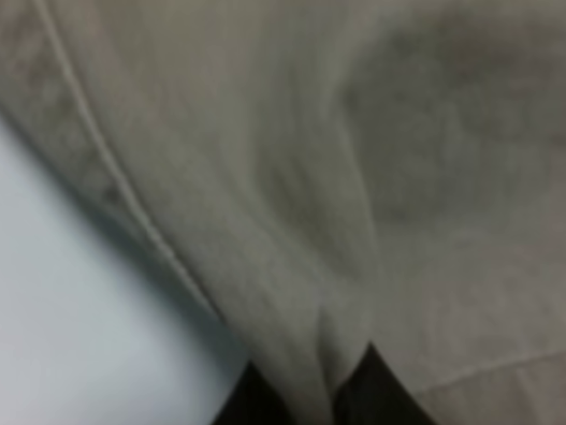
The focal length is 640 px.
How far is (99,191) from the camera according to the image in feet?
0.395

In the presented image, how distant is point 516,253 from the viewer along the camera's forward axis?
14.2 cm

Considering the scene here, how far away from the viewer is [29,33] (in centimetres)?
11.5

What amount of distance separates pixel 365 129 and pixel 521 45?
0.037m

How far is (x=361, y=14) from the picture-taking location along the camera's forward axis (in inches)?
5.08

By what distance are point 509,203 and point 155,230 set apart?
7.6 cm

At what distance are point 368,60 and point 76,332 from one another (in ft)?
0.259

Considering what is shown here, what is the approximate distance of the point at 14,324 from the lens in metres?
0.124

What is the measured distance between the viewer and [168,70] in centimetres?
12.3

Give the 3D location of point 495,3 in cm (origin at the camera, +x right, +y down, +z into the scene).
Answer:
(4.3, -4.3, 13.3)

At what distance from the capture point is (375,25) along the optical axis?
130mm

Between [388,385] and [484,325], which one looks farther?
[484,325]

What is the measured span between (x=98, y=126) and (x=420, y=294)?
0.074 meters

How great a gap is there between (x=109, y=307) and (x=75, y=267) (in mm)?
10

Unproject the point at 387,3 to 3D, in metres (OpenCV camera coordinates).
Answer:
(0.021, -0.042, 0.129)

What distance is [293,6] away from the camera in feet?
0.416

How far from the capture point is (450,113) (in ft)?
0.446

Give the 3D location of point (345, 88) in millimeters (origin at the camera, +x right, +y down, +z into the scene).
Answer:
(13, -25, 131)

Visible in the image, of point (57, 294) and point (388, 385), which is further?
point (57, 294)

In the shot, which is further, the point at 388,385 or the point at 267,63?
the point at 267,63

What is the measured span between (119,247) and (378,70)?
0.205ft
